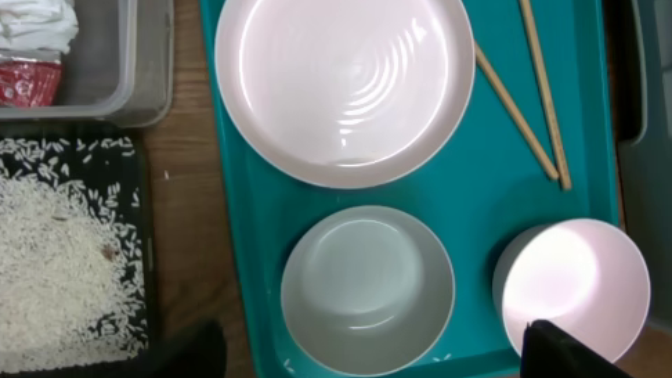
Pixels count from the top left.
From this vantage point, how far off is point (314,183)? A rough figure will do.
33 cm.
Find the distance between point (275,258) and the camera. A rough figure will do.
35 cm.
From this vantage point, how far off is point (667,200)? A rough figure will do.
32 cm.
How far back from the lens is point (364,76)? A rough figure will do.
34 cm.
